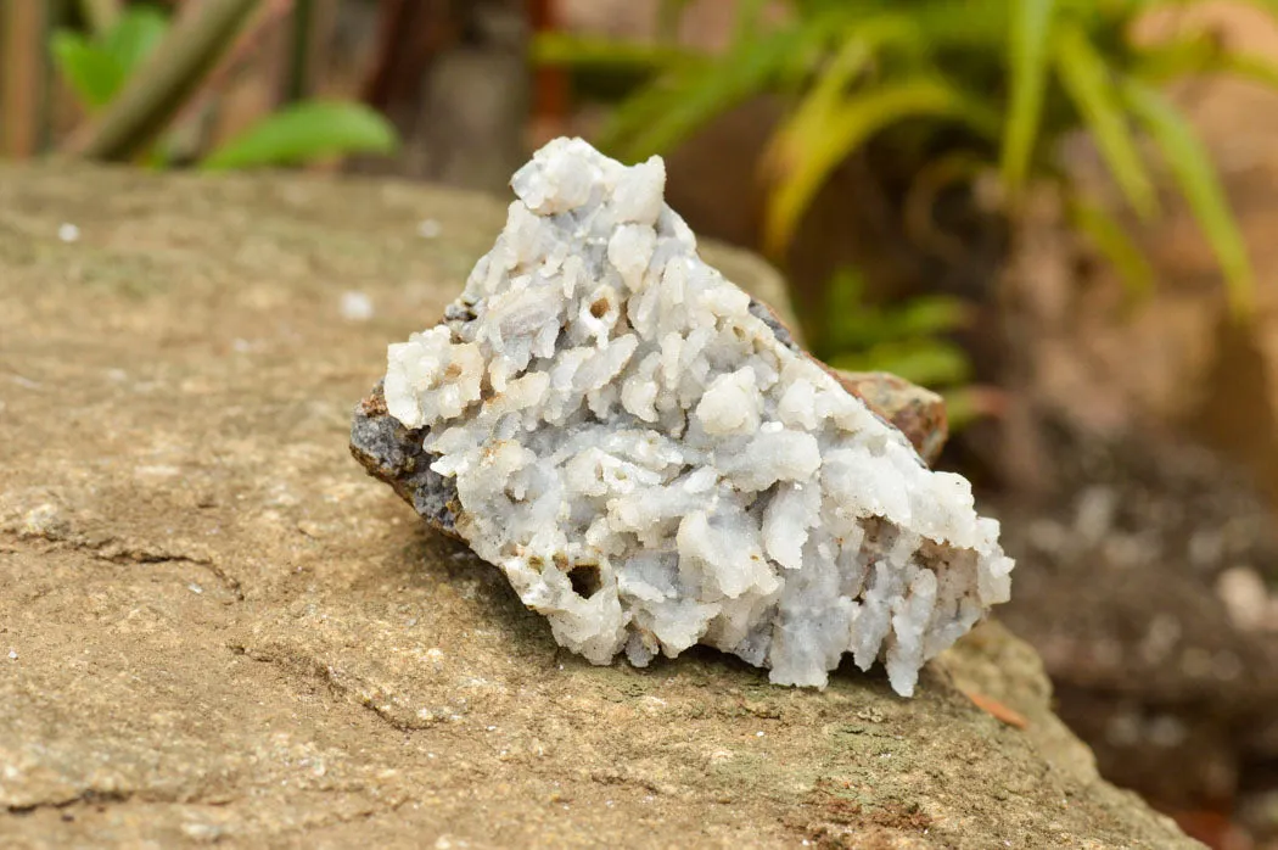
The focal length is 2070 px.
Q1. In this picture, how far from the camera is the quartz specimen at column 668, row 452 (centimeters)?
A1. 29.9 cm from the camera.

